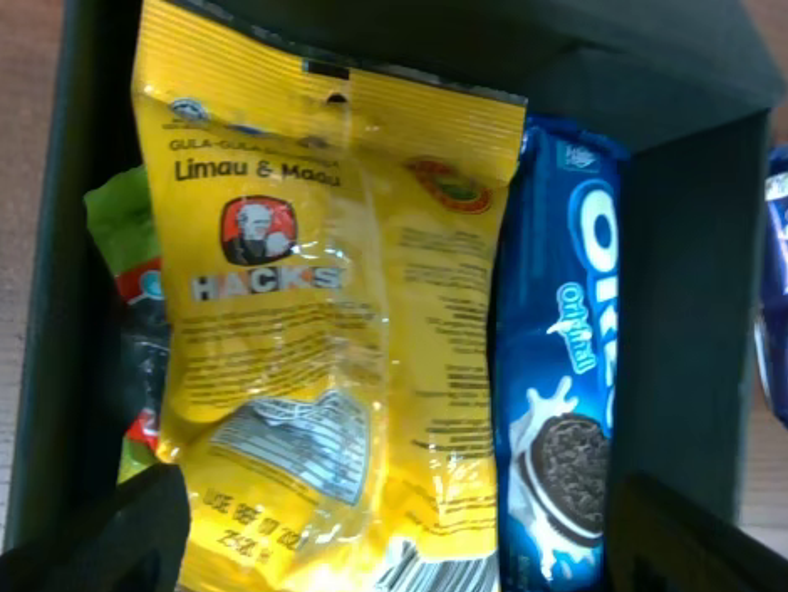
1. The Oreo pack located at (559, 260), relative to the gripper: left side or right side?
right
2. how far till the fingertips are even with the Oreo pack located at (559, 260)
In cm, please. Just the number.
10.8
